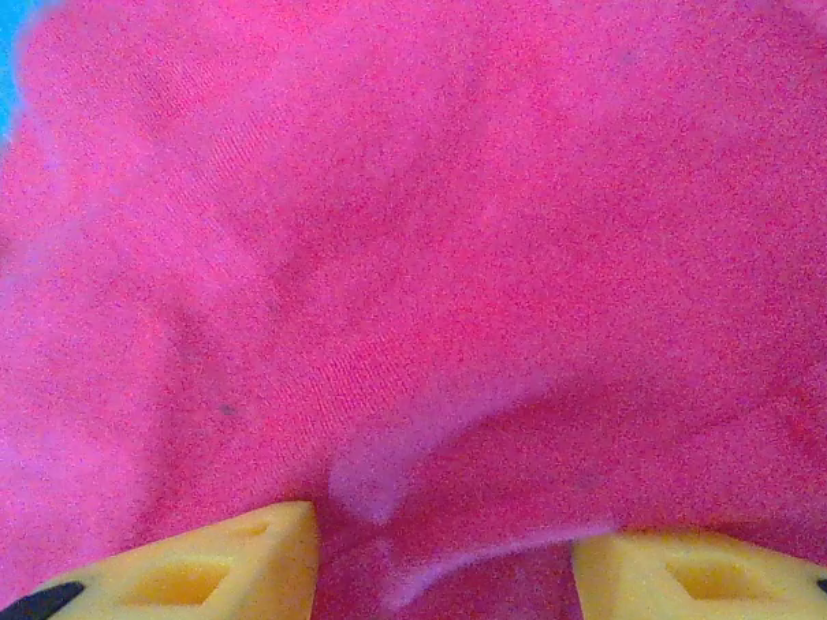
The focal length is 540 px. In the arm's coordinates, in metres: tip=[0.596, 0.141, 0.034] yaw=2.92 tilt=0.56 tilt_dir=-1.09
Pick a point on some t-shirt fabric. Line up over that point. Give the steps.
T-shirt fabric: pixel (438, 245)
Spot straight below the gripper: (445, 524)
Offset right in the picture ≈ 0.000 m
Offset up in the picture ≈ 0.048 m
Picture right, in the arm's axes = (cos(yaw), sin(yaw)) = (cos(2.92), sin(2.92)) = (-0.976, 0.220)
Picture up, in the arm's axes = (-sin(yaw), cos(yaw)) = (-0.220, -0.976)
Move = offset right × picture right + offset up × picture up = 0.000 × (-0.976, 0.220) + 0.048 × (-0.220, -0.976) = (-0.011, -0.047) m
New position = tip + move = (0.596, 0.141) + (-0.011, -0.047) = (0.585, 0.094) m
Distance to move = √((-0.011)² + (-0.047)²) = 0.048 m
Lined up before the move (within 0.02 m)? 0.048 ≥ 0.02, so no
